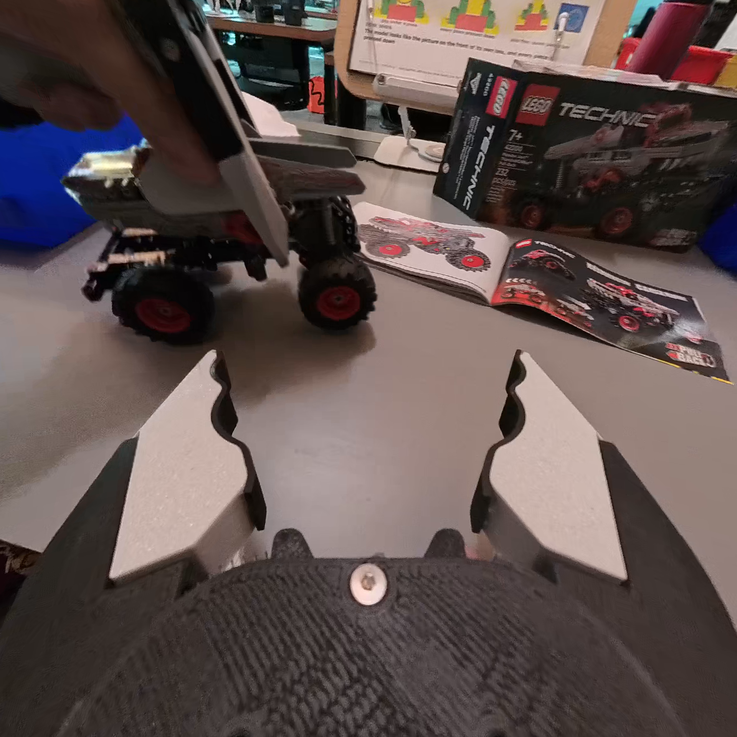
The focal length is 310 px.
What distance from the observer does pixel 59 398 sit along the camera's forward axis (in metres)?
0.189

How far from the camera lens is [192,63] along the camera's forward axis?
118mm

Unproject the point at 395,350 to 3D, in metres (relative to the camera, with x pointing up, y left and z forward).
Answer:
(0.014, -0.021, 0.238)

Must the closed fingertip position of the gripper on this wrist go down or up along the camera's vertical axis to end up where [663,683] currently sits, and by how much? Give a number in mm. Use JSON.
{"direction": "down", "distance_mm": 58}

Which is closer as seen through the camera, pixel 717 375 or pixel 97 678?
pixel 97 678

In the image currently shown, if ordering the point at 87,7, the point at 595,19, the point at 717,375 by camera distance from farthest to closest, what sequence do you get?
the point at 595,19 > the point at 717,375 > the point at 87,7

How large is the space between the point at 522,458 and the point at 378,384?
144mm

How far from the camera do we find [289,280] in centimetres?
28.4

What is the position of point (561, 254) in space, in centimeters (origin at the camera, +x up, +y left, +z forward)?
(11.9, -20.2, 32.4)

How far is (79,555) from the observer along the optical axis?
57mm

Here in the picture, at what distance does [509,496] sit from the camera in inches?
2.64

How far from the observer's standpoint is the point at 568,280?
11.79 inches

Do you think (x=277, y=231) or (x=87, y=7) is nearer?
(x=87, y=7)

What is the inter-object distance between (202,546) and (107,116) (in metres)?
0.208

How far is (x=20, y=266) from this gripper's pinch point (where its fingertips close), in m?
0.327

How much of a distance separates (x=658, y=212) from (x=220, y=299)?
48.1 cm

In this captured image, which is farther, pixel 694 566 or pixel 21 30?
pixel 21 30

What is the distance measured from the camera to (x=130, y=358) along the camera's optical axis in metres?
0.212

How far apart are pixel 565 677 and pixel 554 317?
292 mm

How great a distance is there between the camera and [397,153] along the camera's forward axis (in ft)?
1.766

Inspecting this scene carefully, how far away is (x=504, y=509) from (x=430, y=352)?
0.592ft

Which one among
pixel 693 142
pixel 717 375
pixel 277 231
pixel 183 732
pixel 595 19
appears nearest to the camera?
pixel 183 732

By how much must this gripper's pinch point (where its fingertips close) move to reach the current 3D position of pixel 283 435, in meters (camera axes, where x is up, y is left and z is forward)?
(-0.054, 0.051, 0.033)

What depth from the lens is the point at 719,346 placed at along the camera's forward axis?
272mm

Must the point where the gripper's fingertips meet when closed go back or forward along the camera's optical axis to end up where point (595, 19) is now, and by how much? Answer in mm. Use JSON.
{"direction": "forward", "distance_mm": 201}

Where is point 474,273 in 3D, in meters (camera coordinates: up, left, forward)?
(0.091, -0.101, 0.294)

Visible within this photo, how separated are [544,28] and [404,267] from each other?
1.164 feet
